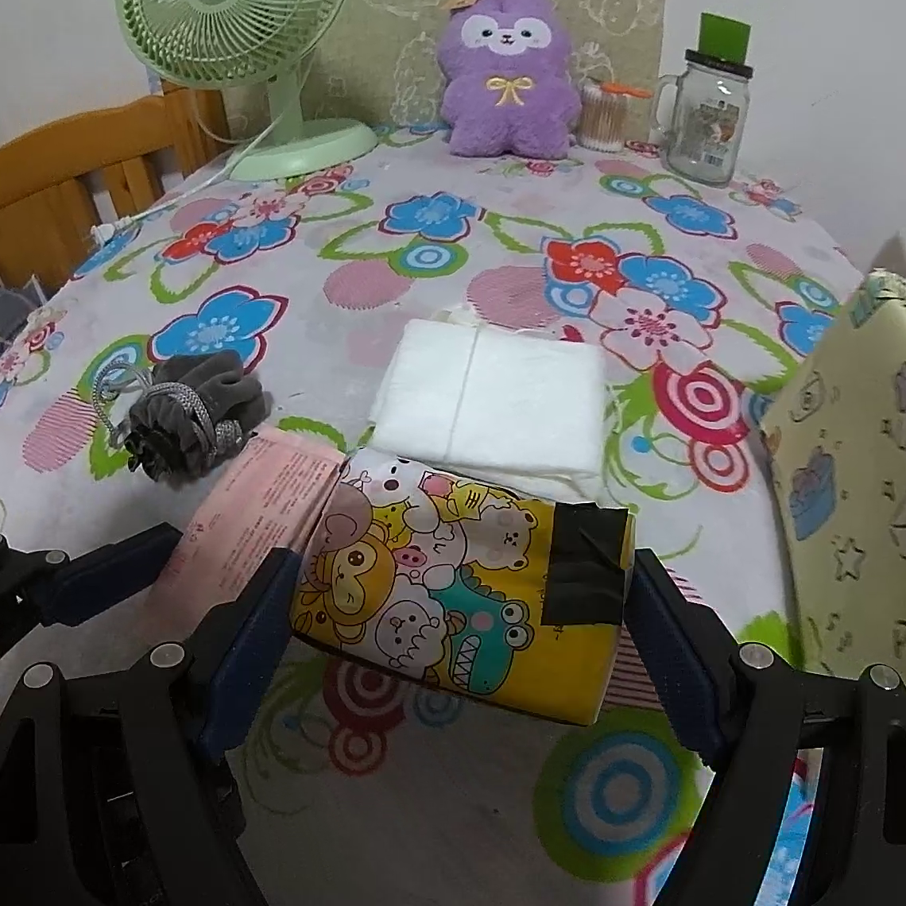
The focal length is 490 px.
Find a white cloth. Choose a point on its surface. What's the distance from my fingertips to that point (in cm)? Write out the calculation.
Where the fingertips would meet: at (465, 562), depth ≈ 12.9 cm
White cloth: at (489, 404), depth ≈ 17.9 cm
Ahead = object depth - fingertip depth = 17.9 - 12.9 = 5.0 cm
Right of the fingertips ≈ 0.9 cm
Down from the fingertips ≈ -4.5 cm
Straight-line distance = √(ahead² + right² + down²) = √(5.0² + 0.9² + (-4.5)²) = 6.8 cm
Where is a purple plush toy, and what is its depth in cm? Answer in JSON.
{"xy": [511, 95], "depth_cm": 38.6}
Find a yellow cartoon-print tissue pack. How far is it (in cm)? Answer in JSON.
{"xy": [440, 579], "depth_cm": 10.3}
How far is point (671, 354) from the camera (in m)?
0.23
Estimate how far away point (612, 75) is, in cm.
45.6
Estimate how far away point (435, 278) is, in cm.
27.5
